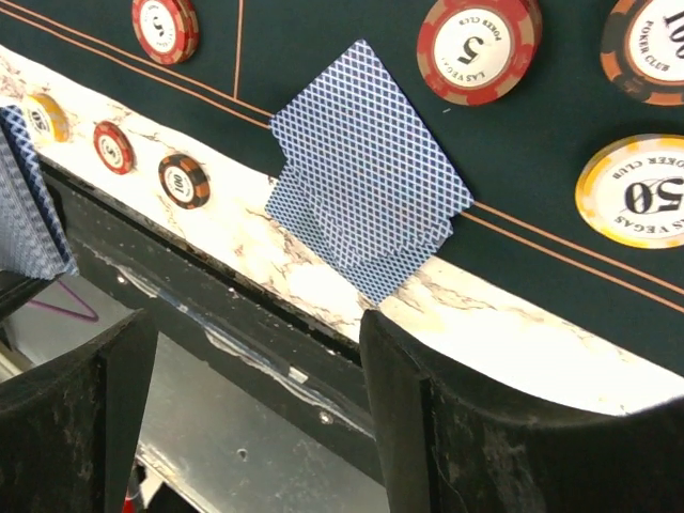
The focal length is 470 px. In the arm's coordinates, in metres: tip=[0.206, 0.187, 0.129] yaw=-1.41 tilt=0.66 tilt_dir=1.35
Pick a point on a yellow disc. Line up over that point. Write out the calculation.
Yellow disc: at (652, 181)
Where the gripper would land: (399, 187)
Offset right in the image ≈ 0.089 m
Offset up in the image ≈ 0.034 m
Image right, in the arm's axes = (cos(yaw), sin(yaw)) = (cos(-1.41), sin(-1.41)) = (0.160, -0.987)
Image up, in the arm's axes = (-sin(yaw), cos(yaw)) = (0.987, 0.160)
Move = offset right · image right + offset up · image up = 0.089 · (0.160, -0.987) + 0.034 · (0.987, 0.160) = (0.048, -0.082) m
New position = tip + move = (0.206, 0.187) + (0.048, -0.082) = (0.254, 0.105) m
Distance to move = √(0.048² + (-0.082)²) = 0.095 m
Lined up already (within 0.02 m)? 0.095 ≥ 0.02, so no
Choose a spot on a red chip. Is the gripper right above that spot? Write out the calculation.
Red chip: at (111, 143)
Where the gripper would land: (399, 187)
Offset right in the image ≈ -0.227 m
Offset up in the image ≈ -0.032 m, ignoring height (the point only appears above the landing spot because of the viewpoint)
Image right, in the arm's axes = (cos(yaw), sin(yaw)) = (cos(-1.41), sin(-1.41)) = (0.160, -0.987)
Image up, in the arm's axes = (-sin(yaw), cos(yaw)) = (0.987, 0.160)
Move = offset right · image right + offset up · image up = -0.227 · (0.160, -0.987) + (-0.032) · (0.987, 0.160) = (-0.068, 0.219) m
New position = tip + move = (0.206, 0.187) + (-0.068, 0.219) = (0.138, 0.406) m
Distance to move = √((-0.068)² + 0.219²) = 0.229 m
Lined up (within 0.02 m)? 0.229 ≥ 0.02, so no
